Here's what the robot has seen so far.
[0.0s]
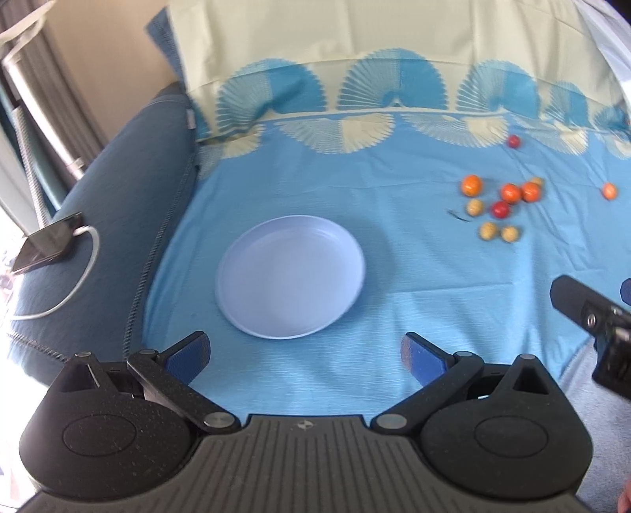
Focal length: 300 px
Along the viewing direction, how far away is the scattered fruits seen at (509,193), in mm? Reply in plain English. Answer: The depth of the scattered fruits seen at (509,193) is 409mm.
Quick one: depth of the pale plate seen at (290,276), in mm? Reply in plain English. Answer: Relative to the camera, the pale plate seen at (290,276) sits at a depth of 403mm.
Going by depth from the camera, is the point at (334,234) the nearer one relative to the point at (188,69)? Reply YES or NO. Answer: YES.
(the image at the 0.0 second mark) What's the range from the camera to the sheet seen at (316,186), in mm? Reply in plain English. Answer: Along the camera's viewing axis, the sheet seen at (316,186) is 513mm out.
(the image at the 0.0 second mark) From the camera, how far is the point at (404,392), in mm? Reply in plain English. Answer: Relative to the camera, the point at (404,392) sits at a depth of 289mm.
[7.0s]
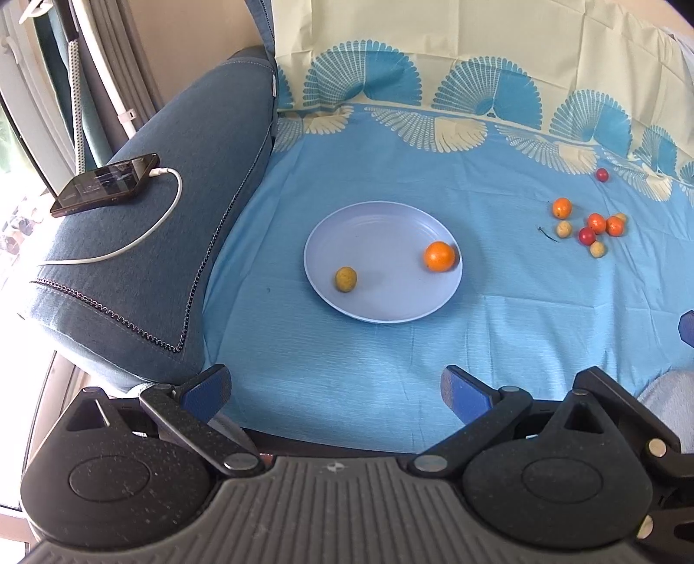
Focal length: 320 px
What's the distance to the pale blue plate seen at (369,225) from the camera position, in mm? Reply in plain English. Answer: The z-distance from the camera to the pale blue plate seen at (369,225) is 447mm.
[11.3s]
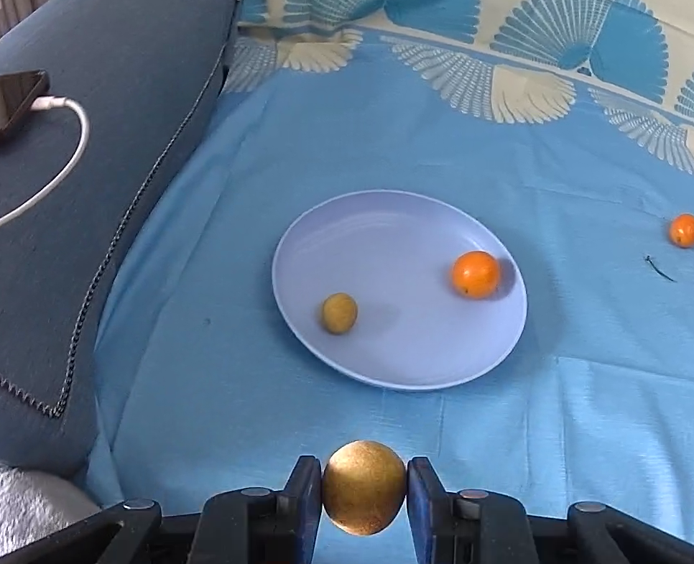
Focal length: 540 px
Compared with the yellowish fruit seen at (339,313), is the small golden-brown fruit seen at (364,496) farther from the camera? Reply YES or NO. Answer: NO.
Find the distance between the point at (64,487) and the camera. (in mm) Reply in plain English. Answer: The camera's distance to the point at (64,487) comes out to 277mm.
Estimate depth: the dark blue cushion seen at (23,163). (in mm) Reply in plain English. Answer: The camera is separated from the dark blue cushion seen at (23,163) by 287mm.
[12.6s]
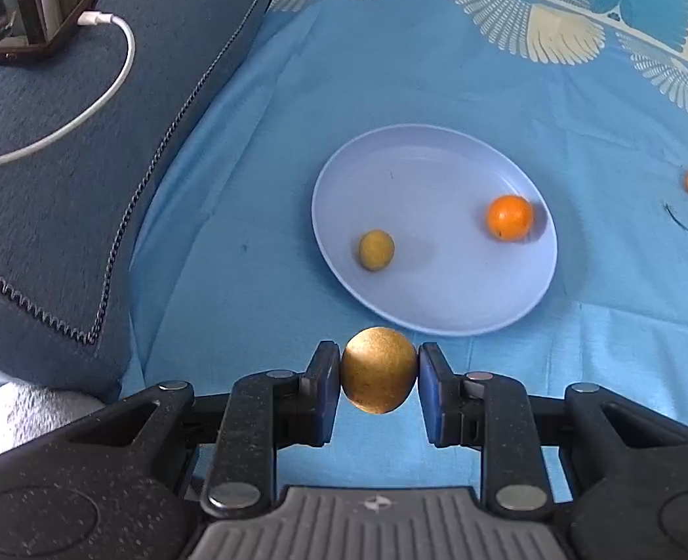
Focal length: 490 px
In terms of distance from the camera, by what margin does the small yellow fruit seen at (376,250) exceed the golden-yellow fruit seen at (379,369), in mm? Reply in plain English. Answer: The distance from the camera to the small yellow fruit seen at (376,250) minus the distance to the golden-yellow fruit seen at (379,369) comes out to 223mm.
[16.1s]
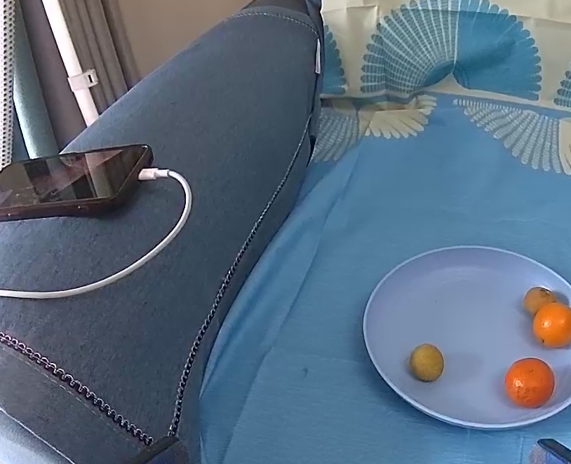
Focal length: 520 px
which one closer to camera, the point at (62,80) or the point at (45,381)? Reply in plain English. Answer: The point at (62,80) and the point at (45,381) differ in depth, and the closer of them is the point at (45,381).
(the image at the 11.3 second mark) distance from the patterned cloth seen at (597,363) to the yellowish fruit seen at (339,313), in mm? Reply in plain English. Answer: The estimated distance from the yellowish fruit seen at (339,313) to the patterned cloth seen at (597,363) is 214mm.
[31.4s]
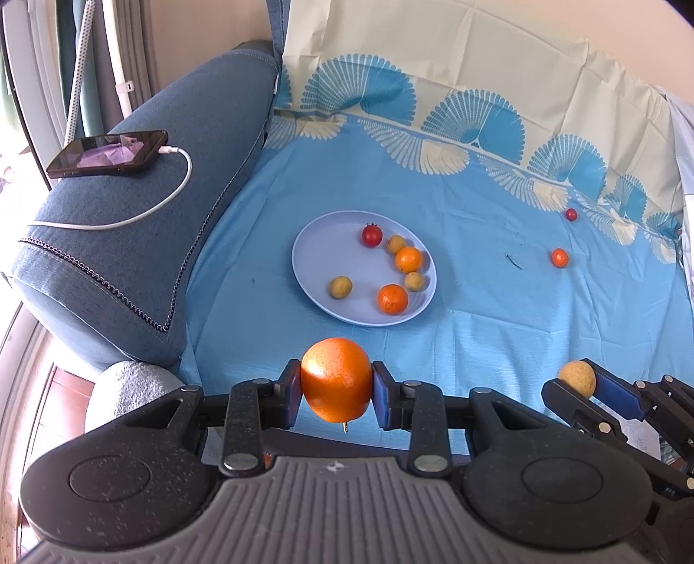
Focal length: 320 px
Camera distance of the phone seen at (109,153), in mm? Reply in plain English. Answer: From the lens, the phone seen at (109,153) is about 279mm away.
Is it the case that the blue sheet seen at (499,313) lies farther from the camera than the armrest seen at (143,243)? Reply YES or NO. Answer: YES.
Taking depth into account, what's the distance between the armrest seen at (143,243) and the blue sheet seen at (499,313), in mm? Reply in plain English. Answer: A string stretched from the armrest seen at (143,243) to the blue sheet seen at (499,313) would measure 469mm.
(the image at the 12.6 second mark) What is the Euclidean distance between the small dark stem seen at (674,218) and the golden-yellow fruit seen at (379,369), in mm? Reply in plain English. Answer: The straight-line distance between the small dark stem seen at (674,218) and the golden-yellow fruit seen at (379,369) is 455mm.
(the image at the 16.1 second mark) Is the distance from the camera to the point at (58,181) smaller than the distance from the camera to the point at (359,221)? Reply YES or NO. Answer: YES.
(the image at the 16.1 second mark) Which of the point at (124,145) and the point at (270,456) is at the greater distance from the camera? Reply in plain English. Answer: Between the point at (124,145) and the point at (270,456), the greater distance from the camera belongs to the point at (124,145).
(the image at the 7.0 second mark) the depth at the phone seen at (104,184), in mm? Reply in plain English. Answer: The camera is separated from the phone seen at (104,184) by 295mm.
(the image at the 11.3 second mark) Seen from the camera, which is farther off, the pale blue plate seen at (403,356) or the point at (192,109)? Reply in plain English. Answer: Between the pale blue plate seen at (403,356) and the point at (192,109), the greater distance from the camera belongs to the point at (192,109).
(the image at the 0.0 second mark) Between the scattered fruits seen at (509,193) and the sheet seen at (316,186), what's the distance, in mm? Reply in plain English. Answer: The segment joining the scattered fruits seen at (509,193) and the sheet seen at (316,186) has a length of 350mm.
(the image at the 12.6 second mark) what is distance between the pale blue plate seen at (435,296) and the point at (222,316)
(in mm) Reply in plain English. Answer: The 3D distance between the pale blue plate seen at (435,296) and the point at (222,316) comes to 156mm.
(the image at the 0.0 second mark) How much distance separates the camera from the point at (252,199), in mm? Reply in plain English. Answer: From the lens, the point at (252,199) is about 518mm away.
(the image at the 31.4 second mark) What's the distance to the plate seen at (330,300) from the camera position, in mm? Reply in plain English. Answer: In camera coordinates, the plate seen at (330,300) has a depth of 408mm.
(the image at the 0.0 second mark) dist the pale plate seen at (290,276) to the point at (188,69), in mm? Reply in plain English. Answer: The direct distance between the pale plate seen at (290,276) and the point at (188,69) works out to 561mm.
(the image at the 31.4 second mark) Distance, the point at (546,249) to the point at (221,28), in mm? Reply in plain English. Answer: Taking depth into account, the point at (546,249) and the point at (221,28) are 1026mm apart.
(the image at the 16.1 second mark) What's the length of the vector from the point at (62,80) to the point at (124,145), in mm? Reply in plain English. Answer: The point at (124,145) lies at a distance from the point at (62,80) of about 503mm.
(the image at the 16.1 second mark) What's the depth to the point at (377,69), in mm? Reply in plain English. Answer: The distance from the camera to the point at (377,69) is 717mm.
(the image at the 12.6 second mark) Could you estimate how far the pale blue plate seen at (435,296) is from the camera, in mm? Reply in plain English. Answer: The pale blue plate seen at (435,296) appears at a camera distance of 359mm.
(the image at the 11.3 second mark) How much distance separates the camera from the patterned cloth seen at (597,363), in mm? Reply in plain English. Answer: From the lens, the patterned cloth seen at (597,363) is about 398mm away.
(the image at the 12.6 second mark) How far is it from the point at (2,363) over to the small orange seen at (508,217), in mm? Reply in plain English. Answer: The small orange seen at (508,217) lies at a distance from the point at (2,363) of about 368mm.
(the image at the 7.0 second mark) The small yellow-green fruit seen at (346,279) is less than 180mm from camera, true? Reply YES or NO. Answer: NO.
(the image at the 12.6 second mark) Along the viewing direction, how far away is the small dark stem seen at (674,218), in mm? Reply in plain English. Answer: From where the picture was taken, the small dark stem seen at (674,218) is about 425mm away.
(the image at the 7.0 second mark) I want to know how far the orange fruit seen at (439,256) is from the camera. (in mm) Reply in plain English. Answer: Seen from the camera, the orange fruit seen at (439,256) lies at a depth of 382mm.
